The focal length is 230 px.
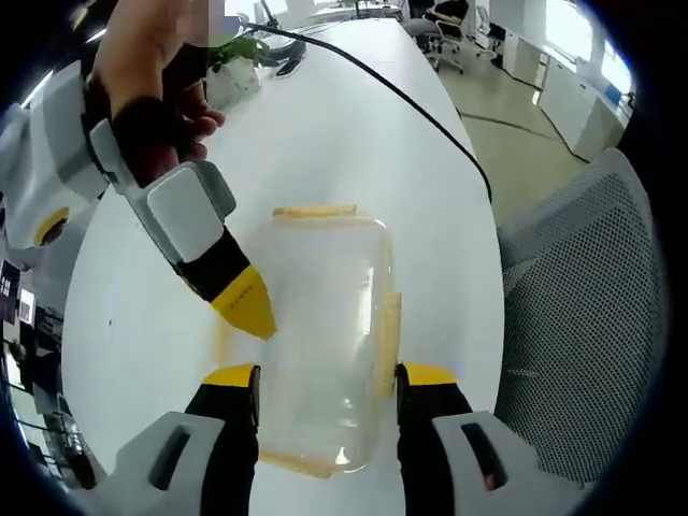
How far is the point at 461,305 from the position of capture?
0.183 m

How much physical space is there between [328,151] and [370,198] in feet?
0.338

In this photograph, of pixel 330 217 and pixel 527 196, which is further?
pixel 527 196

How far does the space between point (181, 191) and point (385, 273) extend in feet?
0.590

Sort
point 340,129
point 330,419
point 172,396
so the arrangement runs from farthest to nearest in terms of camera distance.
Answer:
point 340,129 > point 172,396 > point 330,419

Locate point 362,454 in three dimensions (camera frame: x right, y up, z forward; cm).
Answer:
(2.3, -17.3, 14.8)

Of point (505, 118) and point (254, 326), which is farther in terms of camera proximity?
point (505, 118)

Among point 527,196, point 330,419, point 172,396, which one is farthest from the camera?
point 527,196

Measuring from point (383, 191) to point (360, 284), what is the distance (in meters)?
0.108

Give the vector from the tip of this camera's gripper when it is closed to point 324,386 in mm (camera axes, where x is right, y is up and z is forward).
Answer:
(-9, -61, 56)

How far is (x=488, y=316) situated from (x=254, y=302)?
195 mm

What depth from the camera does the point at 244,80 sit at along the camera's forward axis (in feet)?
1.334

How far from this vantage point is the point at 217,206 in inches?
3.22

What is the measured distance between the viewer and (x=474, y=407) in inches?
5.67

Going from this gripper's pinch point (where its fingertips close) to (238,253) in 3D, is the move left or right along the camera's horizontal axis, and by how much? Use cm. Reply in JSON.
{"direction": "left", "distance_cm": 4.0}

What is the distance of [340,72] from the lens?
0.396 meters

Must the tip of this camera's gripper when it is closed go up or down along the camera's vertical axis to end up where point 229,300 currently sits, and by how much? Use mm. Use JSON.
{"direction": "up", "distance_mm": 32}

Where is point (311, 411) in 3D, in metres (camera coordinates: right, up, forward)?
(-0.024, -0.136, 0.173)

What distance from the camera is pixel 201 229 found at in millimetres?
73

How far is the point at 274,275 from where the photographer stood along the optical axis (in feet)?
0.754

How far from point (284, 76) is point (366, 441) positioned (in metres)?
0.731

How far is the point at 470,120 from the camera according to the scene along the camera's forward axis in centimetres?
129.0

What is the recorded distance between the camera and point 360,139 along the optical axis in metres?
0.284

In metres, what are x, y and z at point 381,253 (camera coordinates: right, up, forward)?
(0.042, 0.007, 0.217)

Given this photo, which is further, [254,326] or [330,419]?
[330,419]

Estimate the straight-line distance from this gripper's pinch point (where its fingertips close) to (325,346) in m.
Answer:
0.075

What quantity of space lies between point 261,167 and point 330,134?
0.366 feet
